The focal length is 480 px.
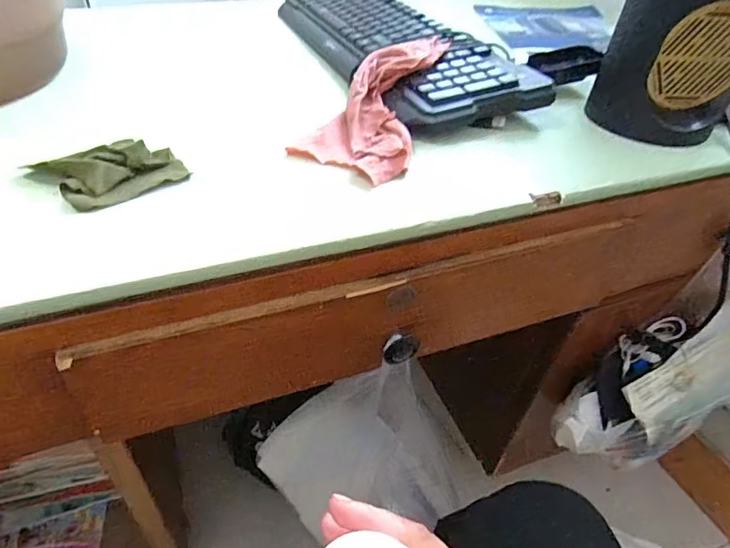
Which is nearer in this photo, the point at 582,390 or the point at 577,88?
the point at 577,88

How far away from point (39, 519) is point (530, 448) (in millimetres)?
766

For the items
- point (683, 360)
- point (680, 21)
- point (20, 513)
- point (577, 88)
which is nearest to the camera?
point (680, 21)

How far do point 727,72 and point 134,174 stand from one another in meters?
0.524

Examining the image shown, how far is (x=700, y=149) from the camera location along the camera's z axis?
0.493m

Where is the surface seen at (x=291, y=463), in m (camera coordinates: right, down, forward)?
(-0.104, 0.266, 0.674)

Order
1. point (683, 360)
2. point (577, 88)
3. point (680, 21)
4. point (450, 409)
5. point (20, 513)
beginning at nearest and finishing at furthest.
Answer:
point (680, 21)
point (577, 88)
point (683, 360)
point (20, 513)
point (450, 409)

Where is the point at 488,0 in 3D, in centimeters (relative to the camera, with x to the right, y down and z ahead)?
(30.8, -68.8, 124.3)

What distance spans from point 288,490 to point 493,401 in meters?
0.363

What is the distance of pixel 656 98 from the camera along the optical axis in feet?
1.540

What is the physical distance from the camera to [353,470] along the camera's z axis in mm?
674

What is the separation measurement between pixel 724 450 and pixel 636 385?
450 millimetres

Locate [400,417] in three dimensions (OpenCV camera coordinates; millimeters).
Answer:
(48, 198, 674)

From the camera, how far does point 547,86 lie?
471mm

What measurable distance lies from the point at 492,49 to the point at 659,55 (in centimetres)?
16.1

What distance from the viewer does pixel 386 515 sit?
0.269m

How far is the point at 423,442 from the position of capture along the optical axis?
0.665m

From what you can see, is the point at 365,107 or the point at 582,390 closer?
the point at 365,107

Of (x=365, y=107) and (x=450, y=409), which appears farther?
(x=450, y=409)

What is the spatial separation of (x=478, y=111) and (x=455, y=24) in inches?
15.27

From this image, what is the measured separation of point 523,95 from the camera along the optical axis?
0.463 metres

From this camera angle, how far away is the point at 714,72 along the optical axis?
45.5 centimetres

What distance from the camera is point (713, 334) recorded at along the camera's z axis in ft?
2.082
